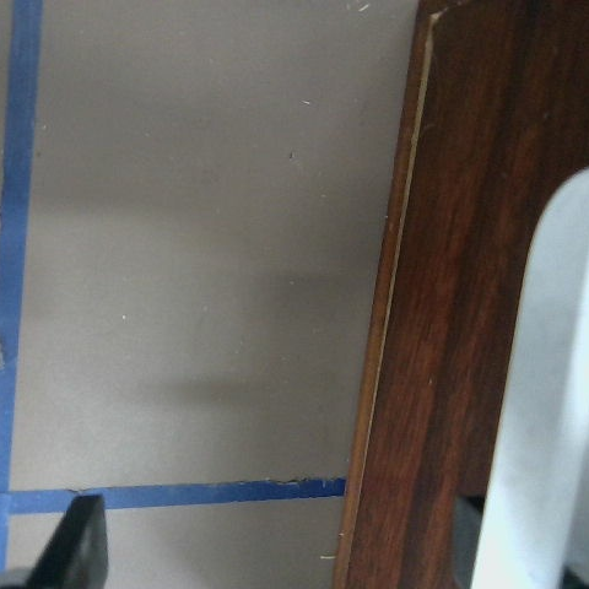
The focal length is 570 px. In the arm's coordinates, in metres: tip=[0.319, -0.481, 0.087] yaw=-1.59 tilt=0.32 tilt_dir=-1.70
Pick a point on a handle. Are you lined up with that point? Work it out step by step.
Handle: pixel (563, 393)
Spot straight below the gripper: (194, 405)
Offset right in the image ≈ 0.029 m
Offset up in the image ≈ 0.048 m
Image right, in the arm's axes = (cos(yaw), sin(yaw)) = (cos(-1.59), sin(-1.59)) = (-0.019, -1.000)
Image up, in the arm's axes = (-sin(yaw), cos(yaw)) = (1.000, -0.019)
Move = offset right · image right + offset up · image up = 0.029 · (-0.019, -1.000) + 0.048 · (1.000, -0.019) = (0.047, -0.030) m
Goal = tip + move = (0.319, -0.481) + (0.047, -0.030) = (0.366, -0.511) m
Length of the move = √(0.047² + (-0.030)²) = 0.056 m
Lined up (within 0.02 m)? 0.056 ≥ 0.02, so no
